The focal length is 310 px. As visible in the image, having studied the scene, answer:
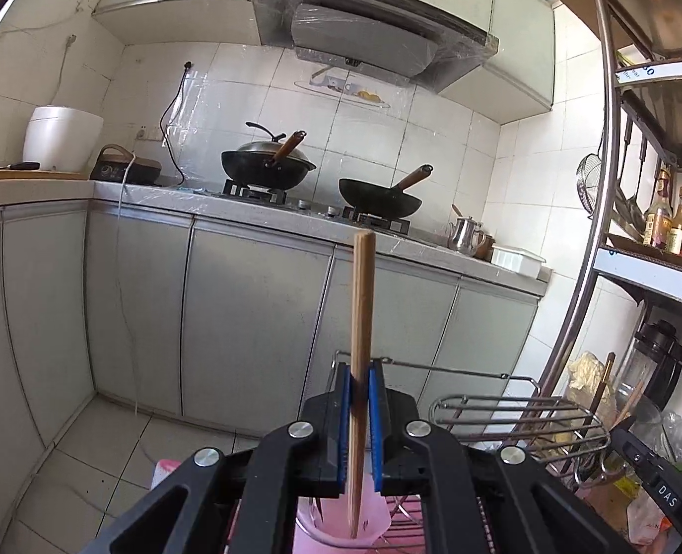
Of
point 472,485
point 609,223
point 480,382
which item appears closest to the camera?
point 472,485

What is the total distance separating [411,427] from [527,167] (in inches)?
56.77

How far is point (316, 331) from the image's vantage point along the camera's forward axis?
869mm

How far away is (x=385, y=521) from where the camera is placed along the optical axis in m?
0.142

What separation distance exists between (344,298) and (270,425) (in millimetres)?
509

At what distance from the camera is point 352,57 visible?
114.3 centimetres

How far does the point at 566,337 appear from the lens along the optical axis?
440mm

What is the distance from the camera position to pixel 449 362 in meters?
0.958

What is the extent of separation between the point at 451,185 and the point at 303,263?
0.967m

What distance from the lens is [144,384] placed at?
83.2cm

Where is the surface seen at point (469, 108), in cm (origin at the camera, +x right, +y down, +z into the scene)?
(65.4, -89.1, 132.0)

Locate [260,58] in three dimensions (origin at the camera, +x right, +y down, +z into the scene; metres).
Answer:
(-0.391, -1.028, 1.138)

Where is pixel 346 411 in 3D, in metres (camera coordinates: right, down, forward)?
(0.001, 0.044, 0.092)

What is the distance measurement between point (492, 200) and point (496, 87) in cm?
58.6

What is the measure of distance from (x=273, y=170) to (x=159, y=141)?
0.743 meters

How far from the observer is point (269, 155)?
2.868ft

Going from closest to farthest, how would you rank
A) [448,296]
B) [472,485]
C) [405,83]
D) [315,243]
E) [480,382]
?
[472,485]
[315,243]
[448,296]
[480,382]
[405,83]

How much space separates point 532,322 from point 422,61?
1166 millimetres

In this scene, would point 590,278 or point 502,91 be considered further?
point 502,91

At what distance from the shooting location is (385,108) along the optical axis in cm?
127.8

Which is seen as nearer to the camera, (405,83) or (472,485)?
(472,485)

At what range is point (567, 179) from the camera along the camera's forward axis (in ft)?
2.922

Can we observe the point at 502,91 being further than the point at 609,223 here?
Yes
